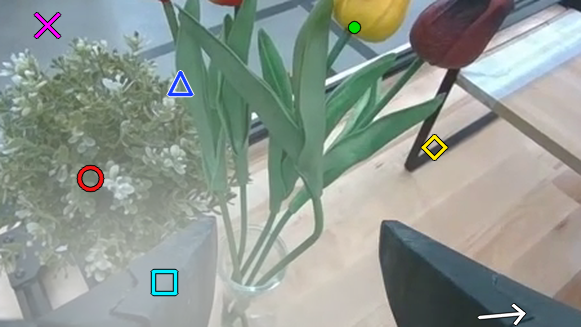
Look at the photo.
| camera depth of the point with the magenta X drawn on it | 78.0 inches |
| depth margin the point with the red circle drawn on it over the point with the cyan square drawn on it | 7.5 inches |
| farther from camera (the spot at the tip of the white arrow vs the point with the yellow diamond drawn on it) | the point with the yellow diamond drawn on it |
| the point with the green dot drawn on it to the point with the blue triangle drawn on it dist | 3.5 inches |
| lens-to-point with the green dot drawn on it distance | 7.5 inches |
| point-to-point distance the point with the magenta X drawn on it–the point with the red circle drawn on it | 84.5 inches |
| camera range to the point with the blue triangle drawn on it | 8.3 inches |
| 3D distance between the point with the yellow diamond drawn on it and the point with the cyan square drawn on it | 19.4 inches |
